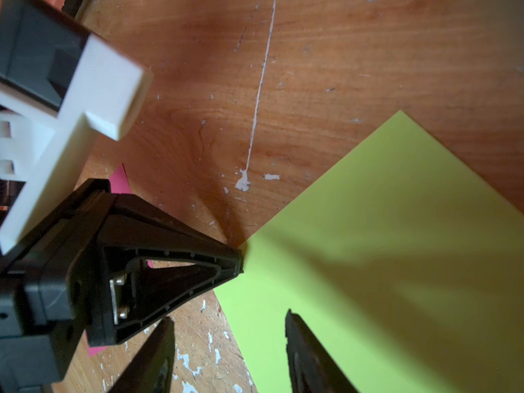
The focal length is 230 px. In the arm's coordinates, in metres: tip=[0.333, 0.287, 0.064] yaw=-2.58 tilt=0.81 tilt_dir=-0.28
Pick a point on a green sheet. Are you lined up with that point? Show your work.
Green sheet: at (416, 271)
Where the gripper would land if lowered vertically: (278, 299)
Error right in the image: about 0.065 m
Error up in the image: about 0.022 m
Image right, in the arm's axes = (cos(yaw), sin(yaw)) = (cos(-2.58), sin(-2.58)) = (-0.846, -0.533)
Image up, in the arm's axes = (-sin(yaw), cos(yaw)) = (0.533, -0.846)
Move = error right * image right + error up * image up = 0.065 * (-0.846, -0.533) + 0.022 * (0.533, -0.846) = (-0.043, -0.053) m
New position = tip + move = (0.333, 0.287) + (-0.043, -0.053) = (0.290, 0.234) m
Length of the move = sqrt((-0.043)^2 + (-0.053)^2) = 0.068 m
Lined up (within 0.02 m)? 0.068 >= 0.02, so no
